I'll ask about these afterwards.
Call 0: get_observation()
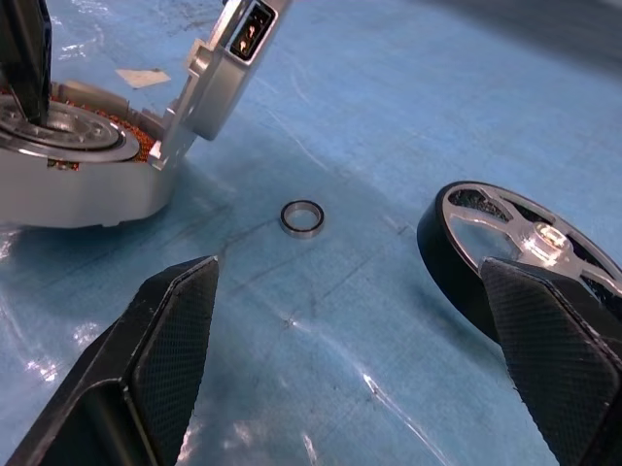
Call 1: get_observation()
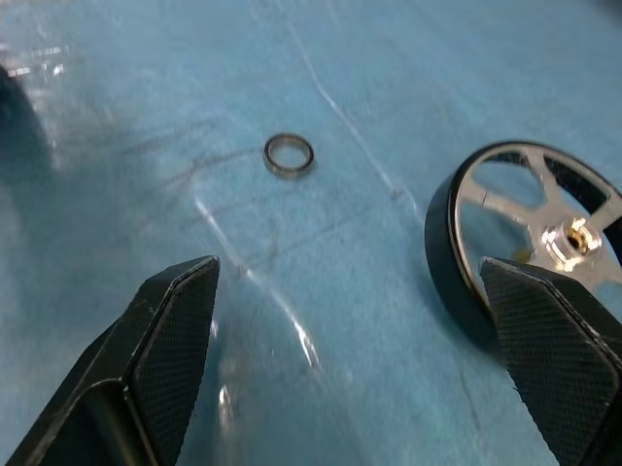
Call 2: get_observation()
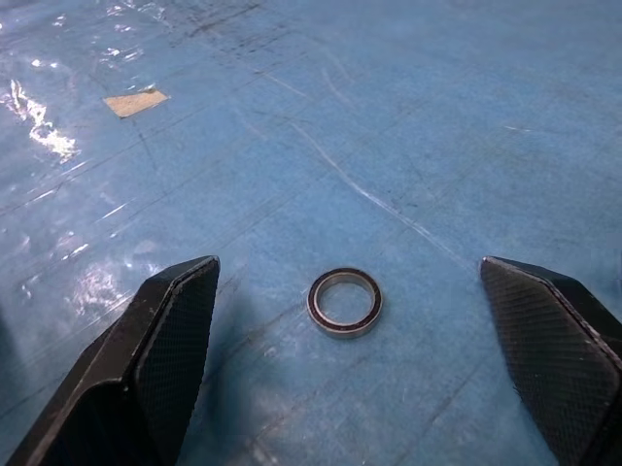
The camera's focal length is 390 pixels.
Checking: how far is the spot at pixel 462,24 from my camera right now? about 219mm
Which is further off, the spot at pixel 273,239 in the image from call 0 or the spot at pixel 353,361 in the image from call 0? the spot at pixel 273,239 in the image from call 0
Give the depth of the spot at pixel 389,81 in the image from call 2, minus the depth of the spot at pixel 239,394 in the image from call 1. 71mm
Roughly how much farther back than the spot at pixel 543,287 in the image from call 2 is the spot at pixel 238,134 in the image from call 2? about 85mm
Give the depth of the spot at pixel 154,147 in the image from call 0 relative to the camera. about 143mm
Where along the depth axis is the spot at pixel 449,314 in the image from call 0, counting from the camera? about 151mm
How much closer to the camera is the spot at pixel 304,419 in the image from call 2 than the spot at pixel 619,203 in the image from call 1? 55mm
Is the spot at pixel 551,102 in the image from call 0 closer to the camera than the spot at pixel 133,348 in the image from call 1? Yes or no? no
